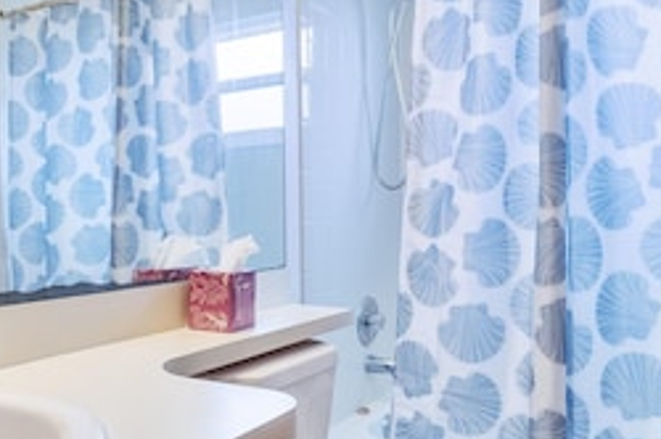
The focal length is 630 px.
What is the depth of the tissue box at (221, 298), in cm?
135.8
